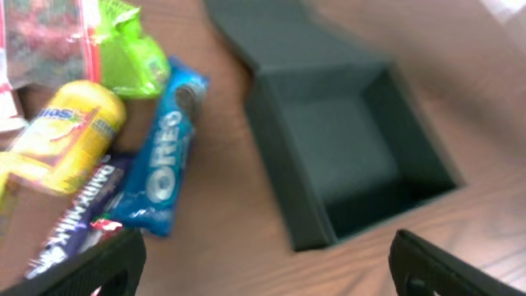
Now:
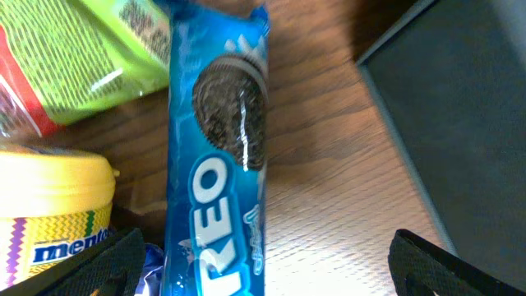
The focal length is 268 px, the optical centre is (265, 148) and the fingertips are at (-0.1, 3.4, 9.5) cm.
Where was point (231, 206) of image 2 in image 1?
[179, 131]
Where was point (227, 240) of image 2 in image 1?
[174, 143]
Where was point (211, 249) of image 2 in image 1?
[167, 144]
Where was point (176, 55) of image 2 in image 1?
[171, 81]
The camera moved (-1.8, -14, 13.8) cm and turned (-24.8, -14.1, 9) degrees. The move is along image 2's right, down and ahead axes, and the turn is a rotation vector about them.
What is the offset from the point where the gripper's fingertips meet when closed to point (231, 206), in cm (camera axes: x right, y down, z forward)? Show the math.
Same point in image 1: (179, 131)
Lens distortion: small
Without the rotation = (179, 131) rotated by (24.8, 14.1, -9) degrees = (231, 17)
Shift in y = 17 - 206 = -189 px
Pixels from centre = 17 - 148 = -131 px
Depth = (focal length × move down - pixels from centre × move ahead) / shift = (268 × (-14) - (-131) × 13.8) / (-189) = (-3752 - (-1807.8)) / (-189) = -1944.2 / (-189) = 10.3 cm
Right of the camera = (x - centre x) × depth / focal length = (231 - 265) × 10.3 / 268 = -1.3 cm
Down from the camera = (y - centre y) × depth / focal length = (206 - 148) × 10.3 / 268 = 2.2 cm
From the fingertips = (right, down, depth) - fingertips = (-1.3, 2.2, 10.3) - (-0.1, 3.4, 9.5) = (-1.2, -1.2, 0.8) cm
Between the fingers? maybe
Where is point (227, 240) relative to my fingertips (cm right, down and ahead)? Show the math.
Same point in image 1: (174, 143)
Lens distortion: small
Without the rotation = (174, 143) rotated by (24.8, 14.1, -9) degrees = (230, 32)
Shift in y = 32 - 240 = -208 px
Pixels from centre = 32 - 148 = -116 px
Depth = (focal length × move down - pixels from centre × move ahead) / shift = (268 × (-14) - (-116) × 13.8) / (-208) = (-3752 - (-1600.8)) / (-208) = -2151.2 / (-208) = 10.3 cm
Right of the camera = (x - centre x) × depth / focal length = (227 - 265) × 10.3 / 268 = -1.5 cm
Down from the camera = (y - centre y) × depth / focal length = (240 - 148) × 10.3 / 268 = 3.5 cm
From the fingertips = (right, down, depth) - fingertips = (-1.5, 3.5, 10.3) - (-0.1, 3.4, 9.5) = (-1.4, 0.1, 0.8) cm
Between the fingers? maybe
